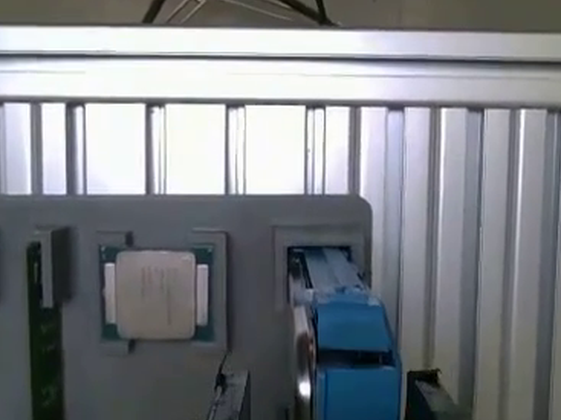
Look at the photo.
**Question:** Quick one: depth of the surface at 75,411? Report lengths in centimeters.
**Answer:** 29.6

**Question:** Let me know the depth of the tray near 6,234. Report lengths in centimeters.
**Answer:** 28.7

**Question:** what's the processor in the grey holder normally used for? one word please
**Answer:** computing

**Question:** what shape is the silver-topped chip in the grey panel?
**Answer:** roughly square, with rounded corners

**Question:** Find the distance between the spot near 347,371 and the camera. Report lengths in centimeters.
**Answer:** 14.7

**Question:** Determine whether the green memory stick near 45,339 or the surface at 353,393 is closer to the camera.
**Answer:** surface at 353,393

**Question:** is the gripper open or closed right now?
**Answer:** open, fingers apart

